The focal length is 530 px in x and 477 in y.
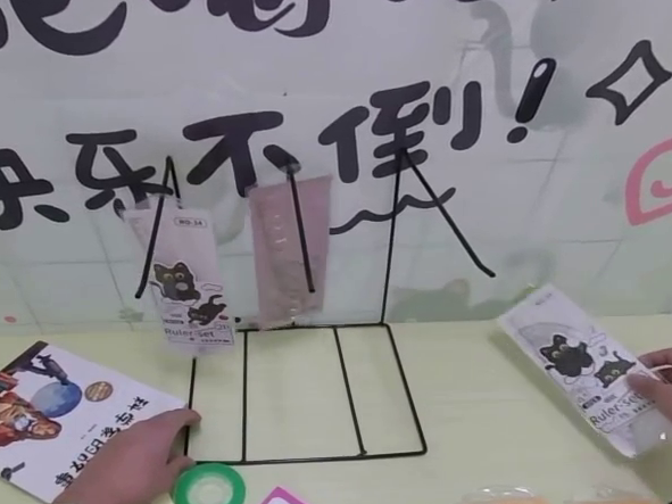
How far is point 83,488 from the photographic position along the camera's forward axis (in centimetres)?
38.4

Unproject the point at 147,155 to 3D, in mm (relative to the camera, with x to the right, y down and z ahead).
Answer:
(-177, -101, 492)

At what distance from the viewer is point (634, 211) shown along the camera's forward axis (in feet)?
2.059

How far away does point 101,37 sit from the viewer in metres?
0.412

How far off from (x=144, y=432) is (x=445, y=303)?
41.1cm

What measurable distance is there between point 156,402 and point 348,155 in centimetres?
36.3

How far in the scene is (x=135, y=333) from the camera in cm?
65.9

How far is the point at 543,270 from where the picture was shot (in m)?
0.668

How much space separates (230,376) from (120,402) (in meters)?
0.130

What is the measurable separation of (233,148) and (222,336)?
213mm

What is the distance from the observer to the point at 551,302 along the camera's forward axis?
0.641 meters

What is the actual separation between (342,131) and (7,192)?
0.332 meters

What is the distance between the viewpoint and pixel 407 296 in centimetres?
68.0

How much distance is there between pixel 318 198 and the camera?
0.523 m

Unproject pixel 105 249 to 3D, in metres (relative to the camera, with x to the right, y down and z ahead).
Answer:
(-0.254, -0.004, 0.561)

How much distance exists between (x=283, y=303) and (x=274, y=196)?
156 mm

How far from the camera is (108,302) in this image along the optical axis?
620 millimetres

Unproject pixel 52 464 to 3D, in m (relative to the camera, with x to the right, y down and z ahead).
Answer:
(-0.284, 0.237, 0.485)
